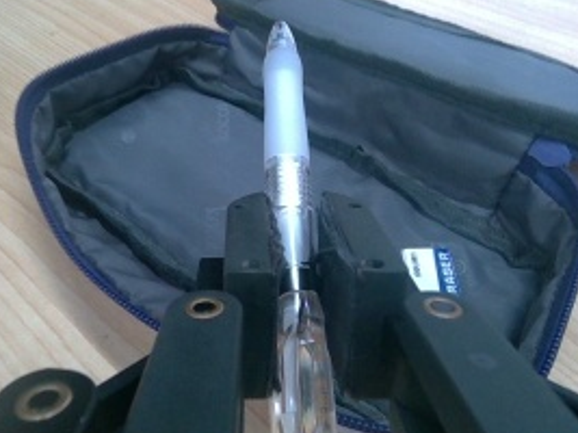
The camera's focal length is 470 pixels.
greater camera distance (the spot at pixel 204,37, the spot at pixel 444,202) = the spot at pixel 204,37
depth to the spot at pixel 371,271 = 7.4 centimetres
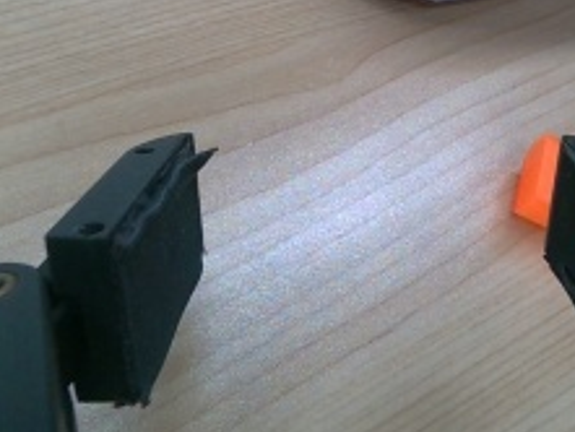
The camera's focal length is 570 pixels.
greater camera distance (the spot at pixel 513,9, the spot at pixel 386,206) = the spot at pixel 513,9
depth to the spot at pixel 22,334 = 6.4 centimetres
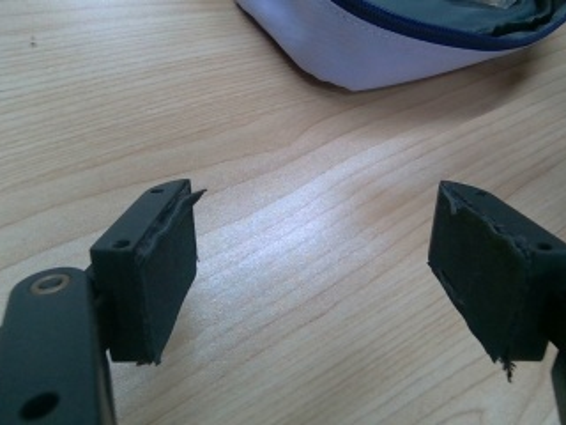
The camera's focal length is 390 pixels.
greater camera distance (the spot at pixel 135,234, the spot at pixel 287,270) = the spot at pixel 287,270
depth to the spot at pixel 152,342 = 7.4 centimetres
